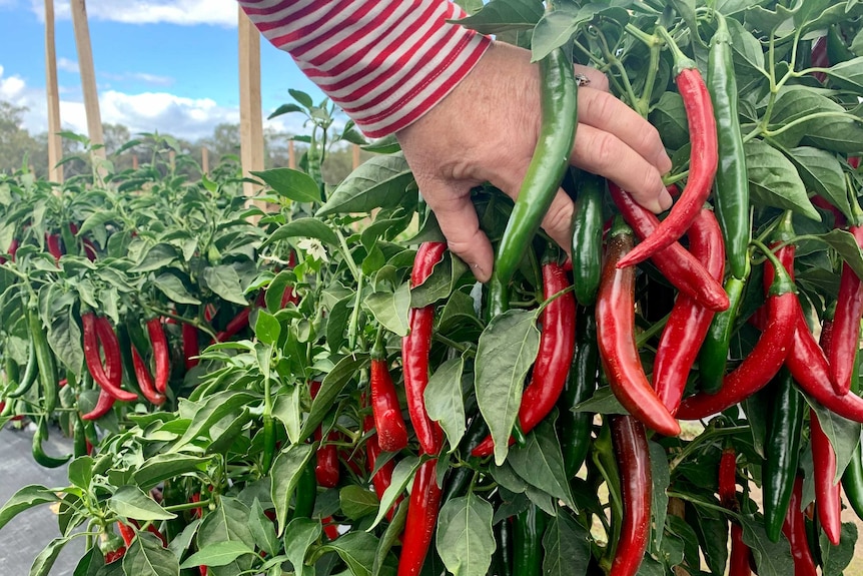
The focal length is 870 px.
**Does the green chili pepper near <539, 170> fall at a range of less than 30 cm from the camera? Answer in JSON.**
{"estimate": false}

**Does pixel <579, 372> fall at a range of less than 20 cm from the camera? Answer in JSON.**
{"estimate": false}

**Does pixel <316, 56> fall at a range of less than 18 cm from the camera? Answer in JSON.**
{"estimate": false}

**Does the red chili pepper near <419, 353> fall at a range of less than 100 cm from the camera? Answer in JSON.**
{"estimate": true}

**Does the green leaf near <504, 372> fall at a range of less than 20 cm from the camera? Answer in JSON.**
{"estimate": false}

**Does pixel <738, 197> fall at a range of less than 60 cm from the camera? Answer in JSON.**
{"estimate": true}

